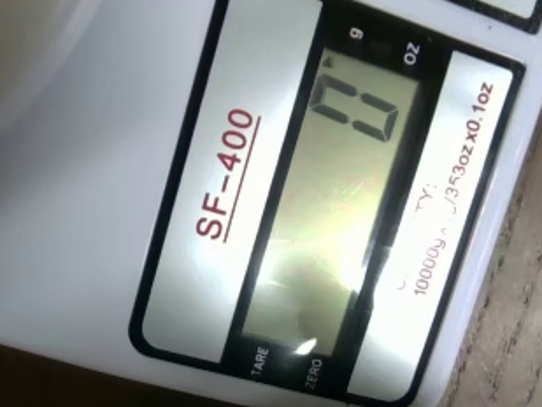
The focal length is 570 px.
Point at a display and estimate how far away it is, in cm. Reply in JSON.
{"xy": [360, 102], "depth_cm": 10.0}
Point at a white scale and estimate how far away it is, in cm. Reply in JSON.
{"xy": [213, 234], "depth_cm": 9.9}
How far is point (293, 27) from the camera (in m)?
0.096
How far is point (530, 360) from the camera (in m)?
0.126
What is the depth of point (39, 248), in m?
0.097
